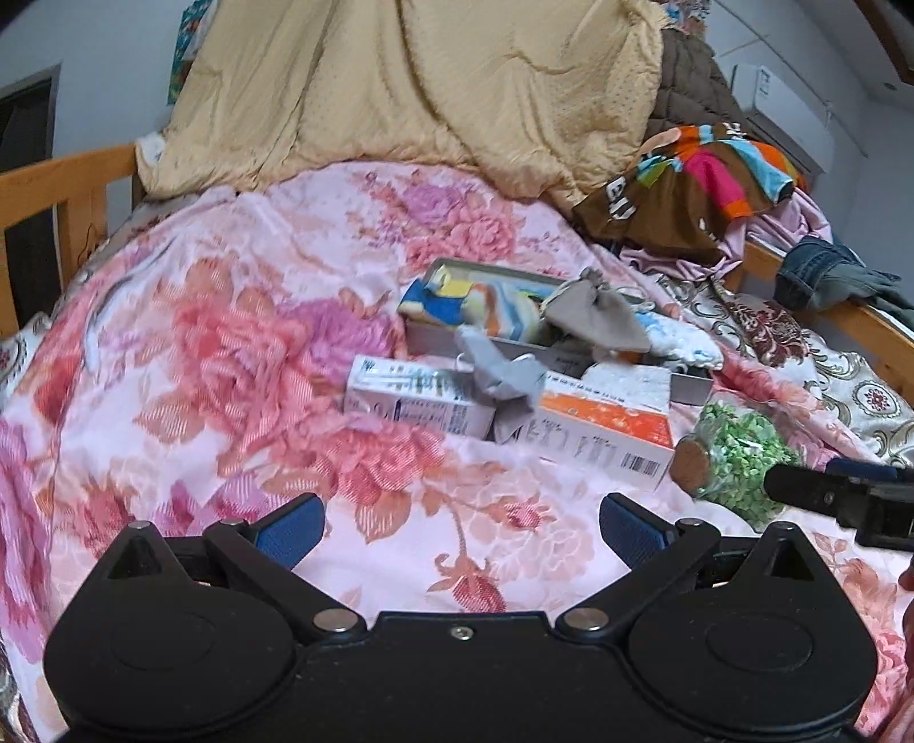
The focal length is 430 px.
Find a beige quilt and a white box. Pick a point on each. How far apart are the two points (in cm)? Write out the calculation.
Beige quilt: pixel (534, 96), depth ≈ 93.8 cm
White box: pixel (414, 393), depth ≈ 31.9 cm
Gap across the image ≈ 83.3 cm
Depth gap = 93.8 − 31.9 = 61.9 cm
Distance = √(gap across the image² + depth gap²) = √(83.3² + 61.9²) = 103.8 cm
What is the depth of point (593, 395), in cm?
36.9
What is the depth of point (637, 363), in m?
0.459
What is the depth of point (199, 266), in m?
0.308
